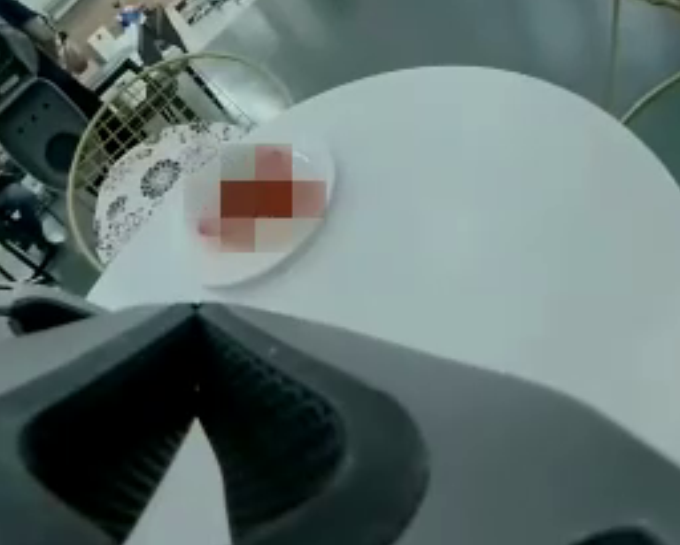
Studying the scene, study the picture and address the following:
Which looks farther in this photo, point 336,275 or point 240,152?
point 240,152

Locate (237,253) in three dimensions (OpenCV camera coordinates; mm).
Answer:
(-76, -12, 307)

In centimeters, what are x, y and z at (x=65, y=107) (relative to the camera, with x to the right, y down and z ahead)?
(-65.3, -36.2, 75.6)

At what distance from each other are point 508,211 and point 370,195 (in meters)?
0.093

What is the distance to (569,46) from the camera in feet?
4.336

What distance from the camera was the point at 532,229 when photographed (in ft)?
0.675

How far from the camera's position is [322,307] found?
0.250 metres

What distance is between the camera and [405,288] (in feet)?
0.750

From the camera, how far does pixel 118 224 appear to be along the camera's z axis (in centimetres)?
76.7

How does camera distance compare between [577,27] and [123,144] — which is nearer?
[123,144]

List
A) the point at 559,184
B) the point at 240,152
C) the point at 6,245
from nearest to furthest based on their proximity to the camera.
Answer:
the point at 559,184, the point at 240,152, the point at 6,245

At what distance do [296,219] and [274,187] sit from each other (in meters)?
0.032

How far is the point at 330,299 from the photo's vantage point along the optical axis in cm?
25.0

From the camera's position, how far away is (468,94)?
27.6 cm

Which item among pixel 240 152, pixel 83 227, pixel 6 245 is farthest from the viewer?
pixel 6 245

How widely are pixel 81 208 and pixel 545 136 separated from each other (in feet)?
2.898

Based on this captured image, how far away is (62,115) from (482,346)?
99.6cm

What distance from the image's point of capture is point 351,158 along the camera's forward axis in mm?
309

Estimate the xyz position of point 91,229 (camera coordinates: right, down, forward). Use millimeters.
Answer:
(-535, -63, 783)

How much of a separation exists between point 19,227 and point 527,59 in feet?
10.912

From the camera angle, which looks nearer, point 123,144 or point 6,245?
point 123,144

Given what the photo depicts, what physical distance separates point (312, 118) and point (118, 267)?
0.881 feet

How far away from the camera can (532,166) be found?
0.222 meters
